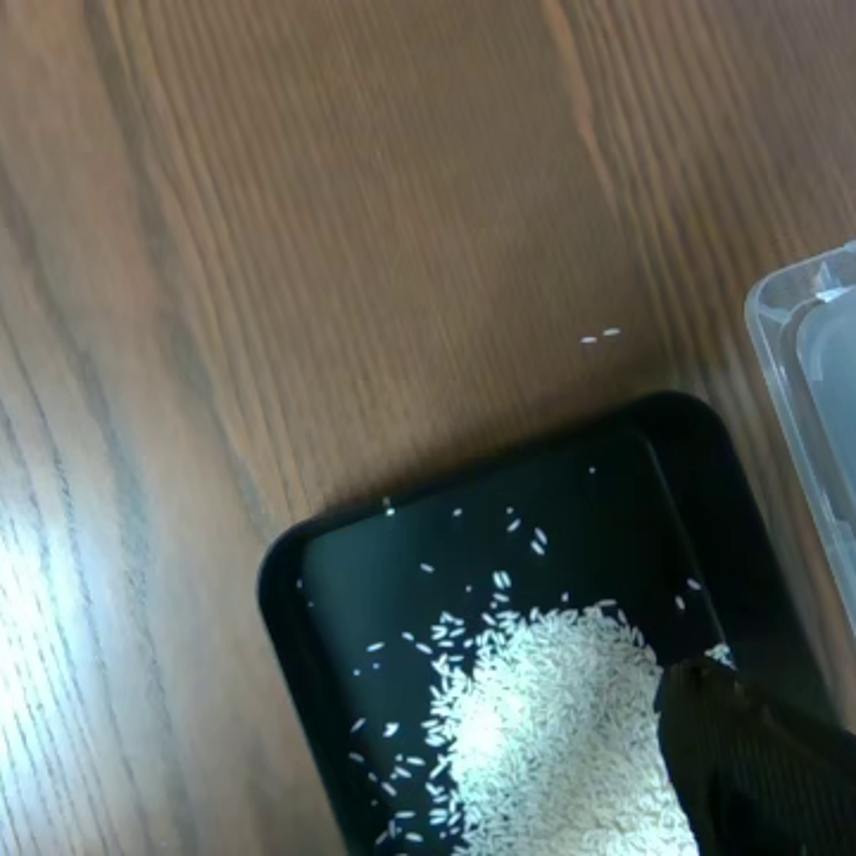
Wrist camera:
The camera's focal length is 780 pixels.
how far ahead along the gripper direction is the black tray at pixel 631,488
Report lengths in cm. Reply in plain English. In the pointing direction, the distance still to close between the jaws and the black tray at pixel 631,488 is 20.8 centimeters.
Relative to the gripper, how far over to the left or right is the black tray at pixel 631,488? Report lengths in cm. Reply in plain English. The TCP must translate sideways to align with the black tray at pixel 631,488, by 13.2 centimeters right.
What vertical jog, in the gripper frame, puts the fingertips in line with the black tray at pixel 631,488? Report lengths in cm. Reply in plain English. The gripper's vertical error to the black tray at pixel 631,488, expressed in its own frame, is 9.1 centimeters down.
